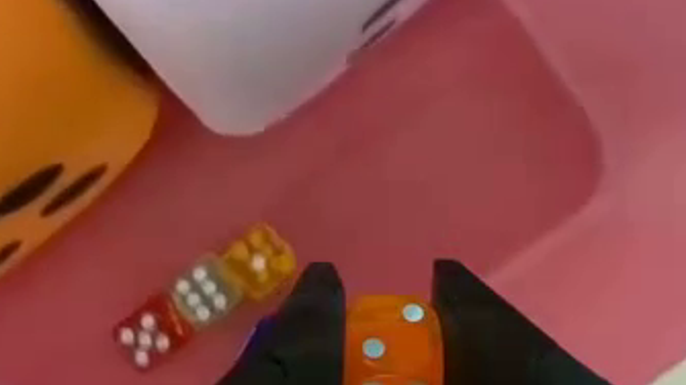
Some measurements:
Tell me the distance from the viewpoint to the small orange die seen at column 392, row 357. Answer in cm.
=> 9.5 cm
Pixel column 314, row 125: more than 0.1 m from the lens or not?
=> Yep
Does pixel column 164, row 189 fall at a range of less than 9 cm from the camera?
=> Nope
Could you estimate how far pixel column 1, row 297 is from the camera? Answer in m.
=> 0.164 m
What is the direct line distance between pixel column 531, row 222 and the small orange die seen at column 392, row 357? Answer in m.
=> 0.092 m
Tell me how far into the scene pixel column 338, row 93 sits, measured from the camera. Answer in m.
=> 0.171 m
